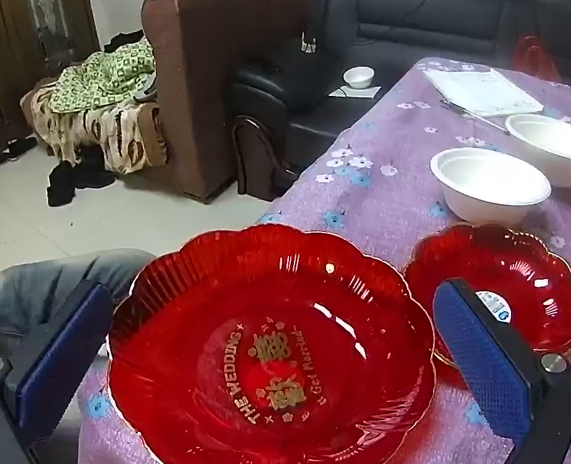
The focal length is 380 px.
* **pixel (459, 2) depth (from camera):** 122.6 cm
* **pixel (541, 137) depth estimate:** 41.8 cm
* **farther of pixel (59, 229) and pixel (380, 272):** pixel (59, 229)
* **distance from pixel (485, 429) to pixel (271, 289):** 19.0 cm
